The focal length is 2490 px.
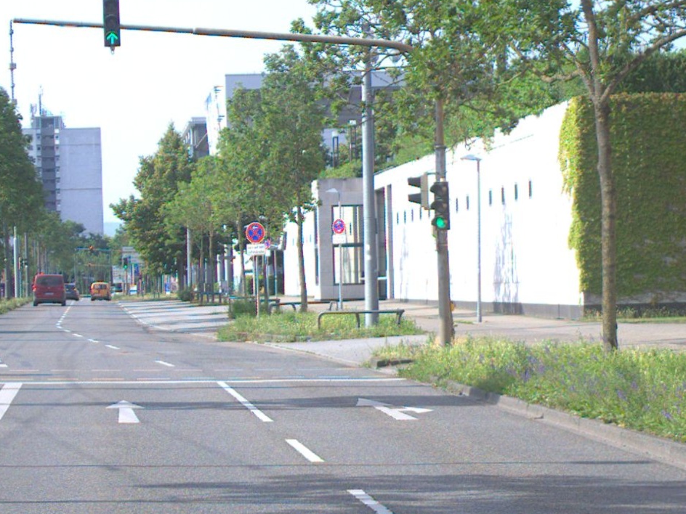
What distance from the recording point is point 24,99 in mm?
74604

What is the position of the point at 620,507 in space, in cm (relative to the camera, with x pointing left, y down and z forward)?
(-178, 160, 1600)

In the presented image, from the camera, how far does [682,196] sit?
6506 centimetres

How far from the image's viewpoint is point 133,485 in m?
17.7

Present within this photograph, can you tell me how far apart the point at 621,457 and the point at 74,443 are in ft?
16.2

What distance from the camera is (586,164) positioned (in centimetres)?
6694

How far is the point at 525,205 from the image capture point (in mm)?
77252

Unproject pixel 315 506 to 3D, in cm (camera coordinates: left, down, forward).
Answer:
(18, 161, 1609)

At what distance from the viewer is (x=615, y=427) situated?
79.2 ft

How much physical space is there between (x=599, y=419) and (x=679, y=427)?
10.6 ft

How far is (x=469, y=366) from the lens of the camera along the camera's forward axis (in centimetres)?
3533

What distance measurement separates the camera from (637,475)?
18724 millimetres

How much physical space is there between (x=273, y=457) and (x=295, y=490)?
3.13 metres

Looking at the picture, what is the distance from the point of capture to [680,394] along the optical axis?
77.9 ft

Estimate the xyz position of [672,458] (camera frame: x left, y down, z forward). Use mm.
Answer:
(-2667, 1623, 20215)

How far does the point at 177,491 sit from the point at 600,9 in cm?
1666
